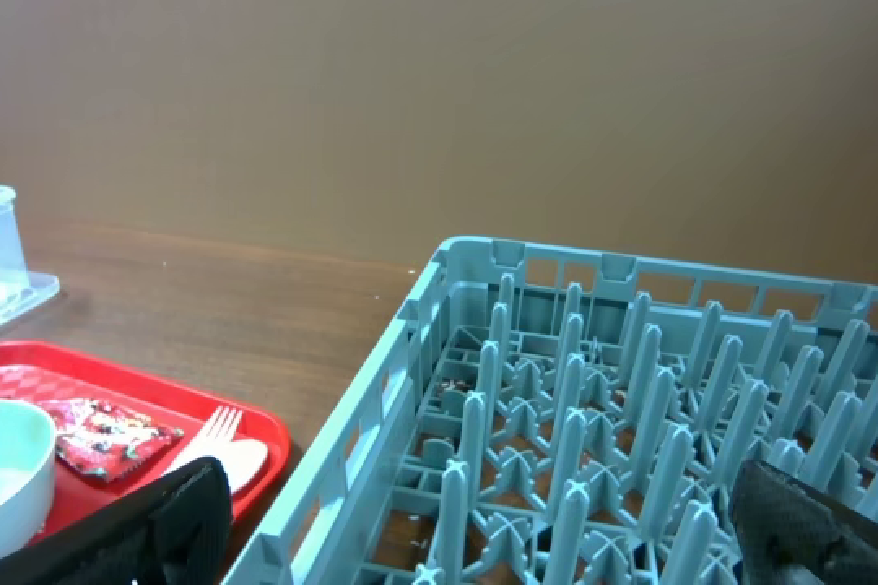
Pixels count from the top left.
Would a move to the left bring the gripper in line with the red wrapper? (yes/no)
yes

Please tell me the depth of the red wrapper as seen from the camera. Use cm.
33.9 centimetres

